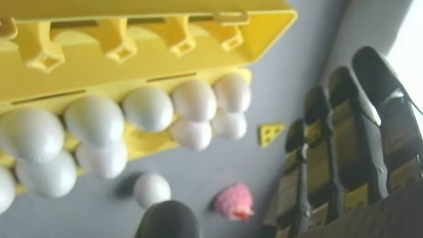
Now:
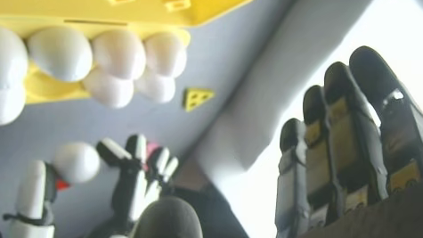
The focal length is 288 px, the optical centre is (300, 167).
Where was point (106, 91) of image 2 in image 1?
[190, 136]
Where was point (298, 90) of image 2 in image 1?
hidden
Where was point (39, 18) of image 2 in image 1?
[127, 82]
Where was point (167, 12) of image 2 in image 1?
[226, 53]
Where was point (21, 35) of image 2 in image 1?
[116, 99]
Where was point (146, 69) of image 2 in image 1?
[218, 110]
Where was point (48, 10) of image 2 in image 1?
[132, 74]
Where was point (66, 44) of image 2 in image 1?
[150, 99]
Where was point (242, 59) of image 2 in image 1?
[303, 86]
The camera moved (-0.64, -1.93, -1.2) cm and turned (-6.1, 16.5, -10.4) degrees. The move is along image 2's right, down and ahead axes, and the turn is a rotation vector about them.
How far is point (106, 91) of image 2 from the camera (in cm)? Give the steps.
Same point in image 1: (190, 136)
Lens distortion: small
Corrected for the turn = (190, 136) rotated by (6.1, -16.5, 10.4) degrees = (89, 64)
Shift in y = 64 - 91 = -27 px
Pixels from centre = 64 - 167 = -103 px
Depth = (focal length * move down - pixels from centre * move ahead) / shift = (288 * (-1.93) - (-103) * (-1.2)) / (-27) = (-555.84 - 123.6) / (-27) = -679.44 / (-27) = 25.2 cm
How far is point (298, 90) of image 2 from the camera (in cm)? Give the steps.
Same point in image 1: hidden, so can't triangulate
Depth by eye ≈ 42.2 cm
